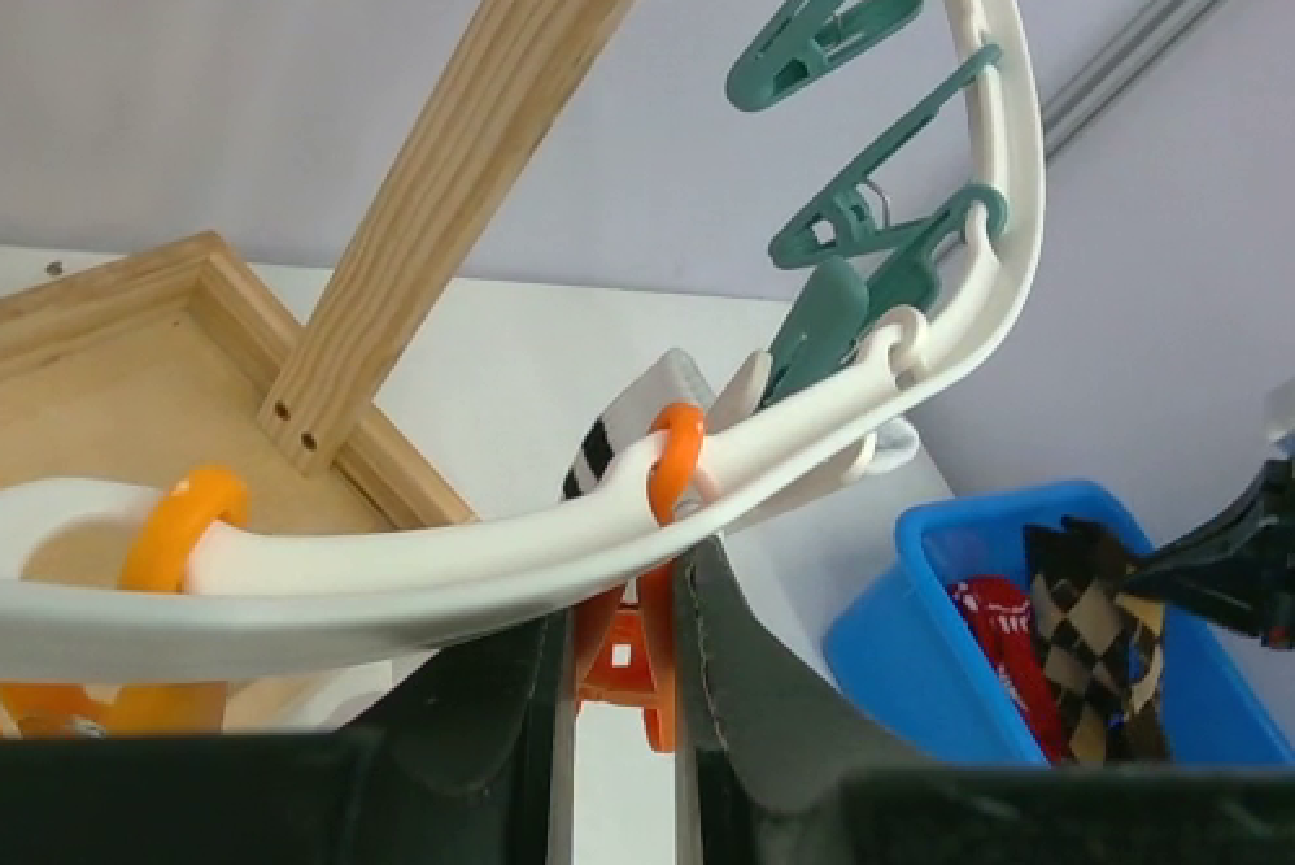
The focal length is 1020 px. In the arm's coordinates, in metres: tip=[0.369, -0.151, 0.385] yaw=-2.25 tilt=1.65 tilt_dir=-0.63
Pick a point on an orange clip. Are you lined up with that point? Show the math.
Orange clip: at (618, 663)
Going straight down, the gripper lands at: (624, 561)
Gap right in the image: about -0.001 m
Gap up in the image: about -0.019 m
Image right, in the arm's axes = (cos(yaw), sin(yaw)) = (cos(-2.25), sin(-2.25)) = (-0.628, -0.778)
Image up, in the arm's axes = (-sin(yaw), cos(yaw)) = (0.778, -0.628)
Move = gap right * image right + gap up * image up = -0.001 * (-0.628, -0.778) + (-0.019) * (0.778, -0.628) = (-0.014, 0.013) m
Target = tip + move = (0.369, -0.151) + (-0.014, 0.013) = (0.355, -0.138) m
Distance to move = sqrt((-0.014)^2 + 0.013^2) = 0.019 m
Lined up (within 0.02 m)? 0.019 < 0.02, so yes
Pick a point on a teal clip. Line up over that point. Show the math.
Teal clip: at (808, 37)
Going straight down, the gripper lands at: (624, 561)
Gap right in the image: about 0.035 m
Gap up in the image: about 0.162 m
Image right, in the arm's axes = (cos(yaw), sin(yaw)) = (cos(-2.25), sin(-2.25)) = (-0.628, -0.778)
Image up, in the arm's axes = (-sin(yaw), cos(yaw)) = (0.778, -0.628)
Move = gap right * image right + gap up * image up = 0.035 * (-0.628, -0.778) + 0.162 * (0.778, -0.628) = (0.104, -0.129) m
Target = tip + move = (0.369, -0.151) + (0.104, -0.129) = (0.473, -0.280) m
Distance to move = sqrt(0.104^2 + (-0.129)^2) = 0.166 m
Lined up to begin with (within 0.02 m)? 0.166 >= 0.02, so no
